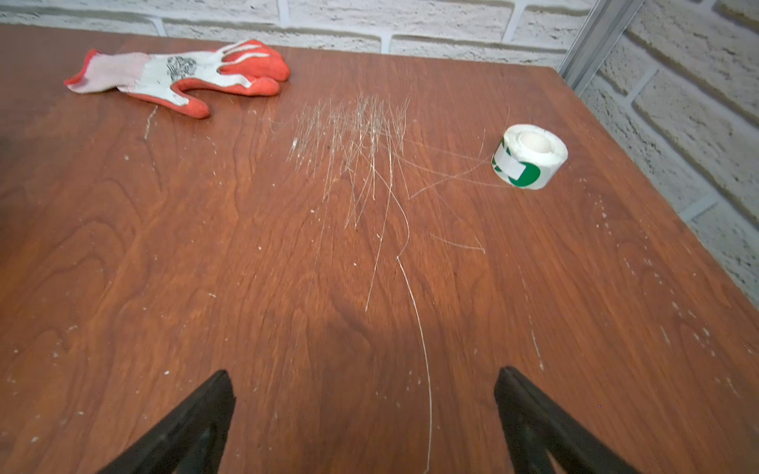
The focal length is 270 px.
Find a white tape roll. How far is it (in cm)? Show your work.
Location: (530, 156)
Edges: (515, 186), (543, 129)
Span in pixels = sqrt((543 - 515)^2 + (186 - 129)^2) = 64 px
True span: about 5.8 cm
Distance = focal length * true span / span in pixels = 270 * 5.8 / 64 = 24.5 cm
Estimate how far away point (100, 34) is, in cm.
35.9
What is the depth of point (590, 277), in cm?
19.4
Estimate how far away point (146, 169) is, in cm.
22.6
